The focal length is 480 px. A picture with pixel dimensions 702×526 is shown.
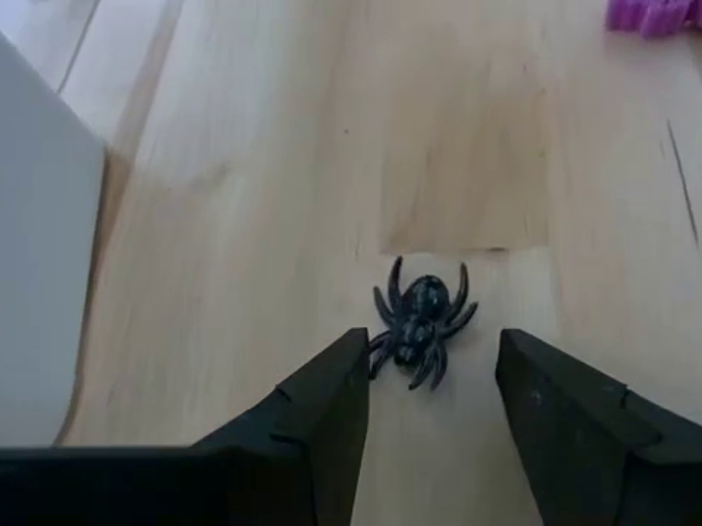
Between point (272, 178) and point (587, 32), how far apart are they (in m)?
0.106

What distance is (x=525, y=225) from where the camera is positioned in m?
0.119

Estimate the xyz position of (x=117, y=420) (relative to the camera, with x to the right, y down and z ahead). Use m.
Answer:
(-0.060, 0.041, 0.128)

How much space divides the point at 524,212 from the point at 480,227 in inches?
0.47

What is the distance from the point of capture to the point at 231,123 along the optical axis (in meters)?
0.162

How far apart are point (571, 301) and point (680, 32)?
9.1 centimetres

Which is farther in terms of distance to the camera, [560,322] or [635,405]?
[560,322]

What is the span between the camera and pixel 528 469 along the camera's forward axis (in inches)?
3.40

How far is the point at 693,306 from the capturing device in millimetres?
99

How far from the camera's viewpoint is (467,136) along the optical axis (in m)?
0.135

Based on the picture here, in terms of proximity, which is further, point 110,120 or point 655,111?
point 110,120

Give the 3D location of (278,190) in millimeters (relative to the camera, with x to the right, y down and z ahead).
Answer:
(-21, -22, 145)

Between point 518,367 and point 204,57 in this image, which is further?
point 204,57

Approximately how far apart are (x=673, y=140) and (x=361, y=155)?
85 mm

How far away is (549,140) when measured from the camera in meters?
0.127

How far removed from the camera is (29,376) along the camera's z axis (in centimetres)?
12.0

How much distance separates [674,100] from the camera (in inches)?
4.78
